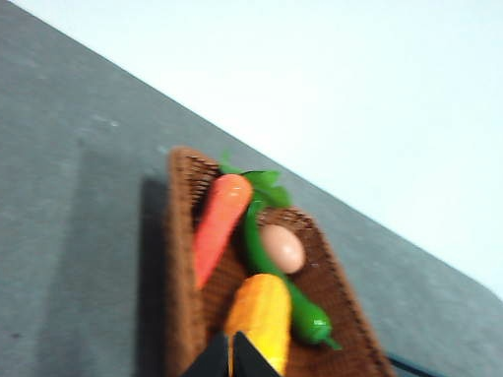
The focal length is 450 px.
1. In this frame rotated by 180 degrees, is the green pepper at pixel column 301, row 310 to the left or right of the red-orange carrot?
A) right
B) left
B)
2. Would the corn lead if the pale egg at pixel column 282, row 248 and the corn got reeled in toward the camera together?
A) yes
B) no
A)
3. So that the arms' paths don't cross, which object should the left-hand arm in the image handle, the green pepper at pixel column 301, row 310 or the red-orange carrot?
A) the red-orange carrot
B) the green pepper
A)
